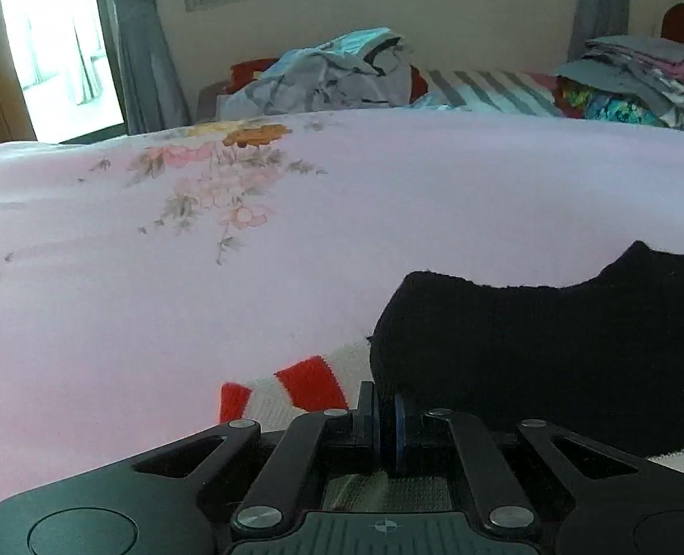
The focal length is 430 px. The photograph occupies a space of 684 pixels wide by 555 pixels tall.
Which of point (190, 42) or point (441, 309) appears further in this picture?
point (190, 42)

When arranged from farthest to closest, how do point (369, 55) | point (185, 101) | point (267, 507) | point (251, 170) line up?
1. point (185, 101)
2. point (369, 55)
3. point (251, 170)
4. point (267, 507)

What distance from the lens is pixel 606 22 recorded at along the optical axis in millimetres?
1320

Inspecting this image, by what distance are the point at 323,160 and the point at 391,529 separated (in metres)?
0.286

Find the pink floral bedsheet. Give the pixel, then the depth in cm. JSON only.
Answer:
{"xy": [185, 284], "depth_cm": 22.2}

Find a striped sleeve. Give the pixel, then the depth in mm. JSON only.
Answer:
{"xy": [301, 386], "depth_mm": 157}

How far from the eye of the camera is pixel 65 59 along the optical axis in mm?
2603

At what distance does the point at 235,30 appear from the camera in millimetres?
1448

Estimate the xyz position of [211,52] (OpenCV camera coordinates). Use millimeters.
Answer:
(-540, -891, 1492)

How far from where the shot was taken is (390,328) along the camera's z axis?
0.179 m

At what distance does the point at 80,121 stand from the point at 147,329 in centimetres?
325.0

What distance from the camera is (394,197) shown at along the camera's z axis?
0.270 meters

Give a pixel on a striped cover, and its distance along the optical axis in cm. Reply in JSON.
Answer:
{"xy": [490, 91], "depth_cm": 131.3}

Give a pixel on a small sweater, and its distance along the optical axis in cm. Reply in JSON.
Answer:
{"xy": [616, 352], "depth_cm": 15.8}

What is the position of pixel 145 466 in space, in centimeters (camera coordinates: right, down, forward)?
(-4.1, 3.7, 7.4)

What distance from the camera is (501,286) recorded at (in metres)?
0.201

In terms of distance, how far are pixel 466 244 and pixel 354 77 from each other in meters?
1.045

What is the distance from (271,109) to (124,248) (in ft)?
2.798

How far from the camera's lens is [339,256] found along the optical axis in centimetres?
22.9

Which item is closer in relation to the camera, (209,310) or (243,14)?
(209,310)

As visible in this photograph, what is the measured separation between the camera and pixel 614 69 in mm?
956
